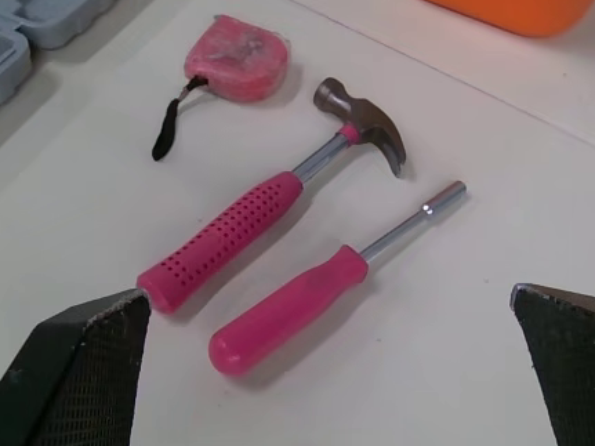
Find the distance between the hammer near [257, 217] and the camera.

10.6 inches

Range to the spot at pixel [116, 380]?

3.1 inches

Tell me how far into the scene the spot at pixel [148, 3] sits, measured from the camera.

15.5 inches

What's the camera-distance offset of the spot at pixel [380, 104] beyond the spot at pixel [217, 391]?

5.1 inches

